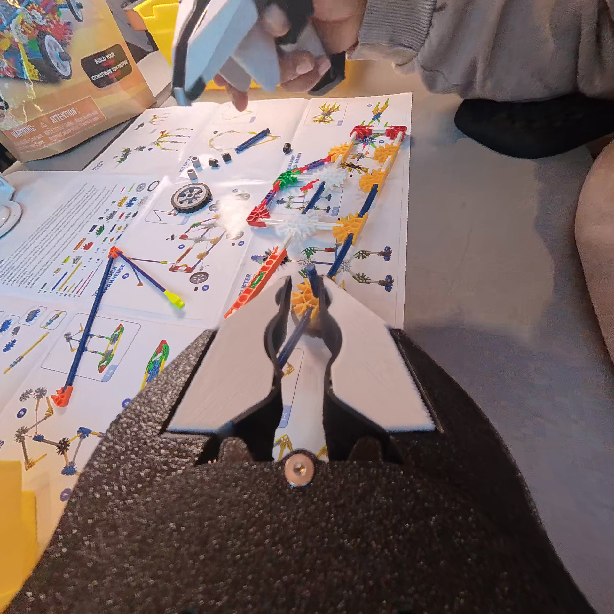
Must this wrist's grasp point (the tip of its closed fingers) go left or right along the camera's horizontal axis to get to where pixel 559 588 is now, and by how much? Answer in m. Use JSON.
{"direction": "right", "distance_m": 0.040}

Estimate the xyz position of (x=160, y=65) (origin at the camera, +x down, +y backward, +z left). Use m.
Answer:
(-0.511, -0.544, 0.310)

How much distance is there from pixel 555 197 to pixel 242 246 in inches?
11.35

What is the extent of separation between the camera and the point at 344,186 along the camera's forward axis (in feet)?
0.906

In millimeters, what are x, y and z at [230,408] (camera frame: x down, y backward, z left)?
(27, -68, 20)

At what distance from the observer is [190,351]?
8.6 centimetres

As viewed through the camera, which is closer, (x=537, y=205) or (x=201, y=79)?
(x=201, y=79)

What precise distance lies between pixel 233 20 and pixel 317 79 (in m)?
0.107

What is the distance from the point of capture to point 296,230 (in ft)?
0.758

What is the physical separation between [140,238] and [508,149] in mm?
394

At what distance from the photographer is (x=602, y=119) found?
24.8cm

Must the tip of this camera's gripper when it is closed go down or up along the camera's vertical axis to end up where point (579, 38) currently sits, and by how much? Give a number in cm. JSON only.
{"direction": "up", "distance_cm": 21.2}

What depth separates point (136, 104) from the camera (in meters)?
0.426

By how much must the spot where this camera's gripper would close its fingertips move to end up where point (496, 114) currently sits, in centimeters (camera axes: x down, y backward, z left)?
(-18.7, -11.6, -19.8)

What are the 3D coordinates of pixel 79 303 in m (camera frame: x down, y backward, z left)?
(-0.003, -0.243, 0.215)

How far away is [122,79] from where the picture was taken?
0.399m

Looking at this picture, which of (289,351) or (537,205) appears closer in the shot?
(289,351)

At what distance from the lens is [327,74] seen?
242 mm

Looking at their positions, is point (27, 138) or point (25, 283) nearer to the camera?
point (25, 283)

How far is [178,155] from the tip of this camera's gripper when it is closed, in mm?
324

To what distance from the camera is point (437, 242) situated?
8.79 inches

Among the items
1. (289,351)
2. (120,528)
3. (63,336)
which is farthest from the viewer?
(63,336)

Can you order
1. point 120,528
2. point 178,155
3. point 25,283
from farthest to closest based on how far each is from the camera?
1. point 178,155
2. point 25,283
3. point 120,528

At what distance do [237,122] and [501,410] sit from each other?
0.454 m

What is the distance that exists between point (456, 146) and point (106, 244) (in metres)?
0.397

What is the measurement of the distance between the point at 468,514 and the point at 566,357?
0.594 feet

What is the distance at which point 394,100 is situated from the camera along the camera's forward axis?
0.347 m
